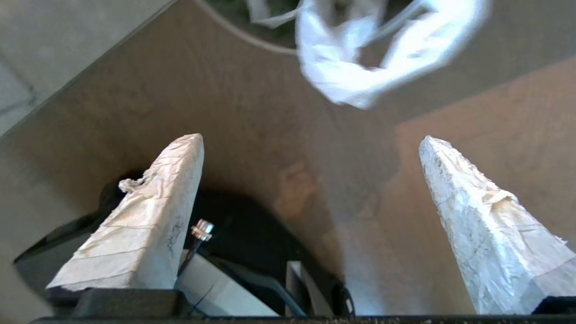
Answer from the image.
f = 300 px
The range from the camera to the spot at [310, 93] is 21.7 in.
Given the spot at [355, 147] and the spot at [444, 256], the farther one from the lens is the spot at [444, 256].
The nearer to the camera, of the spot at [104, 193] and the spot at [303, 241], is the spot at [104, 193].
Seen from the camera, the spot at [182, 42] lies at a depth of 21.1 in.
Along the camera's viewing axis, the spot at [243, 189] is 27.4 in out.
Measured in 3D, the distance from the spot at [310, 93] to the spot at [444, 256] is 19.8 in.
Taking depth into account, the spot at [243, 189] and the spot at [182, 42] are 12.9 in apart.
